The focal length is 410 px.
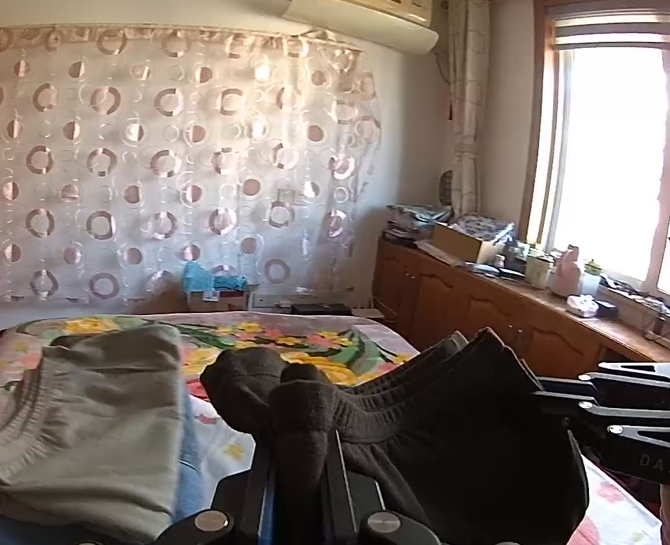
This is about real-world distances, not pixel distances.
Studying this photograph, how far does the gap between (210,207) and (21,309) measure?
0.99m

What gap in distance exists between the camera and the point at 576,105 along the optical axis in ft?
5.23

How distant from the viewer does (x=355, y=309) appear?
2.13 m

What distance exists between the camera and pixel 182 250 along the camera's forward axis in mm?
1749

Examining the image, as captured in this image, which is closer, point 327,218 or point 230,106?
point 230,106

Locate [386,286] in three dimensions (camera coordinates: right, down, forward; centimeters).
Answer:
(26.4, 6.7, 212.6)

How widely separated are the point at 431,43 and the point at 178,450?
7.393 feet

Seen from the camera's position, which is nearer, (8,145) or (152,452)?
(152,452)

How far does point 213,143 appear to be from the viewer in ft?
5.60

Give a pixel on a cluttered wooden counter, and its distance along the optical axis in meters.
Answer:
(528,309), 1.386 meters

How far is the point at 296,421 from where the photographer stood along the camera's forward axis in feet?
0.33

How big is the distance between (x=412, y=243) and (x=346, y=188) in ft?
1.39

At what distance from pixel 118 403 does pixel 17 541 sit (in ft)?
0.40

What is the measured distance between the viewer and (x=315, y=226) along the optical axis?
200.1 cm

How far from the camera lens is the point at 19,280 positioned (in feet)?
4.68

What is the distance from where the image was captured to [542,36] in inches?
62.65

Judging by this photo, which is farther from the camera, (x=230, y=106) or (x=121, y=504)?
(x=230, y=106)

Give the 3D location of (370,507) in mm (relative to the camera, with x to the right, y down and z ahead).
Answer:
(9, 49, 77)
